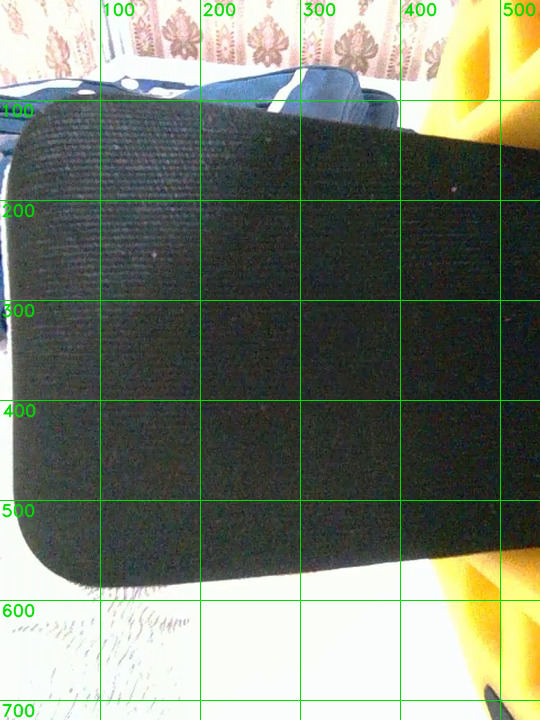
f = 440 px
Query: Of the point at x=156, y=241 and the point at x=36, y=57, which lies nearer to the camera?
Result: The point at x=156, y=241, it seems.
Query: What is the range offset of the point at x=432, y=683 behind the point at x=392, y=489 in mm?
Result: It's 122 mm deeper.
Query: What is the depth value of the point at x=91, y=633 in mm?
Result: Maybe 187 mm.
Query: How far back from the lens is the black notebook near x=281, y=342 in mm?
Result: 55 mm.
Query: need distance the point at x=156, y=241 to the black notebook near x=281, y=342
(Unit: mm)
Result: Straight line: 19 mm.
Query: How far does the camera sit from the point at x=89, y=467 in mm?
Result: 51 mm from the camera.
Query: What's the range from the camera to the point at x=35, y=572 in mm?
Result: I'd say 202 mm.
